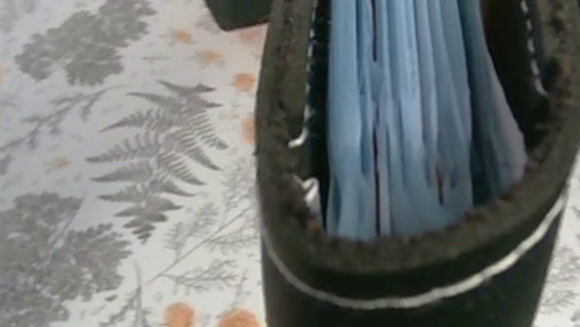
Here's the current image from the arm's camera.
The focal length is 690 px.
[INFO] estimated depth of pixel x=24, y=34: 24.8 inches
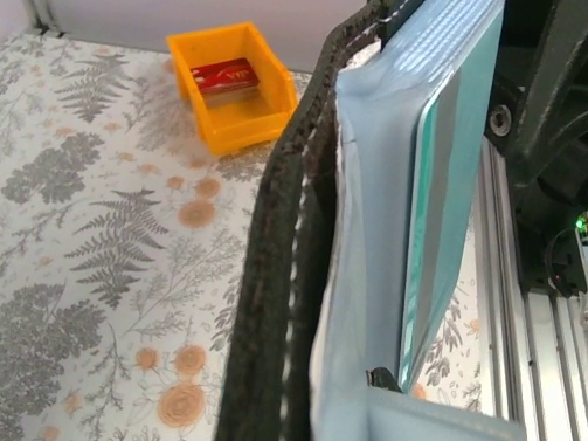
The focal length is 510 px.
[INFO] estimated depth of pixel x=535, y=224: 21.4 inches
